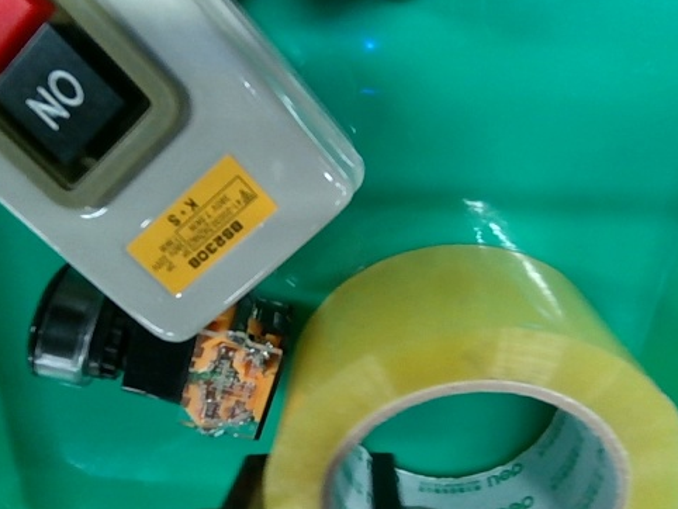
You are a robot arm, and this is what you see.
Estimate the distance between the camera and the spot at <72, 51>.
A. 0.023 m
B. 0.096 m
C. 0.047 m
D. 0.012 m
Answer: B. 0.096 m
Find the distance between the spot at <393, 10> and the camera.
A. 0.135 m
B. 0.264 m
C. 0.516 m
D. 0.069 m
Answer: A. 0.135 m
How far is the tape at <493, 357> to the spot at <615, 210>?
A. 0.044 m
B. 0.068 m
Answer: B. 0.068 m
What's nearer the camera in this picture, the tape at <493, 357> or the spot at <515, 96>?
A. the tape at <493, 357>
B. the spot at <515, 96>
Answer: A. the tape at <493, 357>
Estimate depth: the spot at <201, 139>.
A. 0.048 m
B. 0.022 m
C. 0.103 m
D. 0.221 m
Answer: C. 0.103 m
distance camera the spot at <165, 61>
A. 0.024 m
B. 0.012 m
C. 0.049 m
D. 0.099 m
Answer: D. 0.099 m
